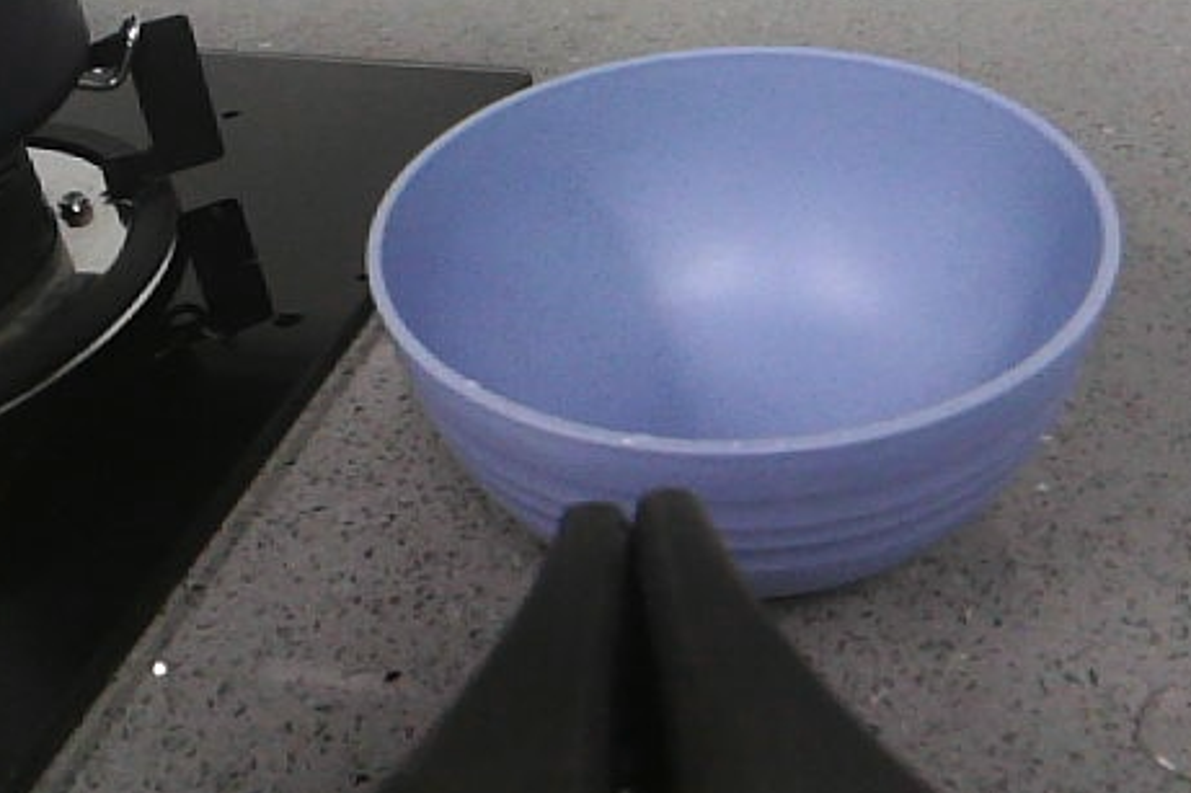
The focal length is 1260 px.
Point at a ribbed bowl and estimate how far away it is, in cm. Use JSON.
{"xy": [789, 285], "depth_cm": 32.6}
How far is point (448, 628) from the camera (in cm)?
26.4
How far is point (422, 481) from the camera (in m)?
0.30
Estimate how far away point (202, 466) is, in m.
0.31
